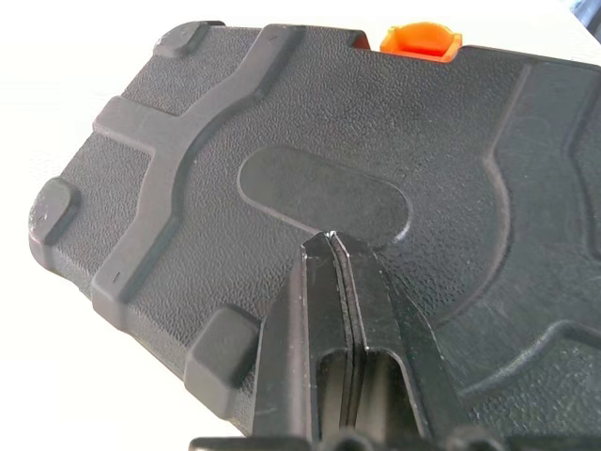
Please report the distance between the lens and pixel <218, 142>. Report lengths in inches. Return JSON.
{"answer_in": 6.1}
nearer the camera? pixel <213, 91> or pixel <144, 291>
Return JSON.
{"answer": "pixel <144, 291>"}
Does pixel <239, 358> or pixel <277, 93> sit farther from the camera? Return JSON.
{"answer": "pixel <277, 93>"}
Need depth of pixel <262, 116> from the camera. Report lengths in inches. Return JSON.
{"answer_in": 6.0}
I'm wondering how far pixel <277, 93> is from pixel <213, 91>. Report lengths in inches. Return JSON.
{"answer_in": 1.3}
